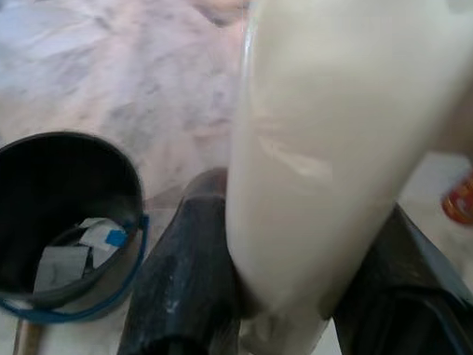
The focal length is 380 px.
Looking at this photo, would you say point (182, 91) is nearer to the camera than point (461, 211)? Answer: No.
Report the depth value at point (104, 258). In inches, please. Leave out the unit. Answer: 30.7
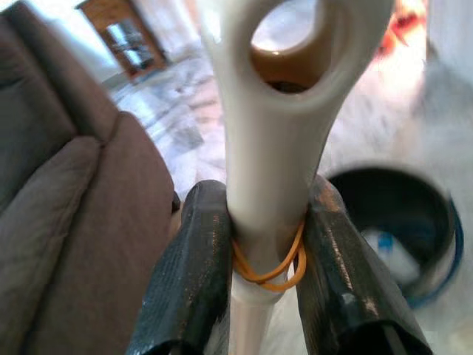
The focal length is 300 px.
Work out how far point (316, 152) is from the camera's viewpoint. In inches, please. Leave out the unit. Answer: 2.6
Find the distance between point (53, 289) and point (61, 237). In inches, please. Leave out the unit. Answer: 4.2
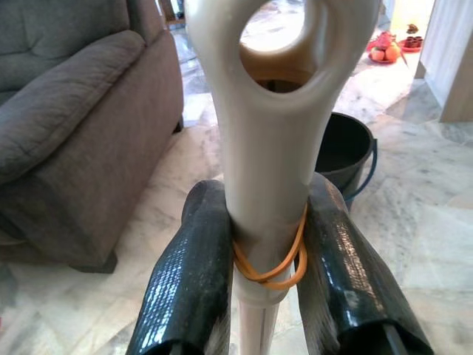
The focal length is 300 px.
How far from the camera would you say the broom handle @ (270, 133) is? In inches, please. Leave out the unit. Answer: 2.3
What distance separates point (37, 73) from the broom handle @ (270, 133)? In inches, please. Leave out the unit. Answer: 48.3
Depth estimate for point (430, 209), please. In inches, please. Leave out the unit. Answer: 37.2
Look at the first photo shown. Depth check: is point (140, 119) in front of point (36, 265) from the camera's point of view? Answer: No.
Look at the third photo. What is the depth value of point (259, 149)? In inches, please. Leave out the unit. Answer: 2.4
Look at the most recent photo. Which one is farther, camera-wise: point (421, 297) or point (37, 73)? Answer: point (37, 73)
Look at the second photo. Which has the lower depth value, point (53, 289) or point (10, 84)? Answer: point (53, 289)
